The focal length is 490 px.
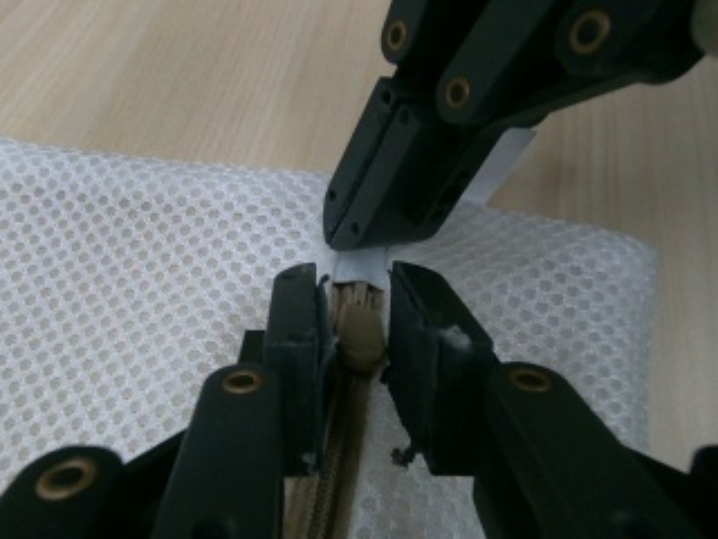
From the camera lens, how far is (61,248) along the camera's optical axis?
118 mm

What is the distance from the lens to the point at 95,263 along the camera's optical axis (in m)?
0.118

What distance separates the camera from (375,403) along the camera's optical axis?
96mm

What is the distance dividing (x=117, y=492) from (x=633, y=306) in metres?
0.115

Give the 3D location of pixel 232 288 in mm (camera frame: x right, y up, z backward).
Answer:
(-31, -5, -118)

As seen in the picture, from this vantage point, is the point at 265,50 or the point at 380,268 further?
the point at 265,50

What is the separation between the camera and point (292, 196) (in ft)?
0.415

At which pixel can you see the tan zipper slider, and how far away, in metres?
[357,337], 0.096 metres

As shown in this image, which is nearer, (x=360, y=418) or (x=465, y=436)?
(x=465, y=436)

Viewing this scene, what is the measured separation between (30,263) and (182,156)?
0.167 ft

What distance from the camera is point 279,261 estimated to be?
120 mm

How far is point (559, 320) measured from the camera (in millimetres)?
118

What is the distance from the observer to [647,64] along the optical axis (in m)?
0.066

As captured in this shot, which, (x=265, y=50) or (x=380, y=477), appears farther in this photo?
(x=265, y=50)

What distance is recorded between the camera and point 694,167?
0.511 ft

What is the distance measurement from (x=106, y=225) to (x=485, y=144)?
0.095 meters

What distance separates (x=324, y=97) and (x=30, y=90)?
0.309 feet

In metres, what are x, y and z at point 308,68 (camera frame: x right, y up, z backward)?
(-0.017, 0.068, -0.163)
